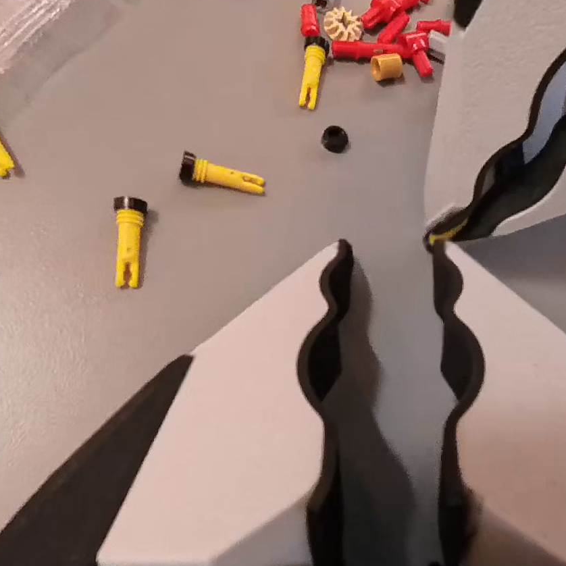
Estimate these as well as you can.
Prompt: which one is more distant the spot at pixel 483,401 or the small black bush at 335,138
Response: The small black bush at 335,138.

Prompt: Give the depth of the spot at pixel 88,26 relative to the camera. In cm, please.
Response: 16.8 centimeters.

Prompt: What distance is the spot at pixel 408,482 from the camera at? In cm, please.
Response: 14.1 centimeters.

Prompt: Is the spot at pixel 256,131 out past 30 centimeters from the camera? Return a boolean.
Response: False

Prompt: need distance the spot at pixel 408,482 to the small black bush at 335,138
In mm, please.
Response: 103 millimeters.

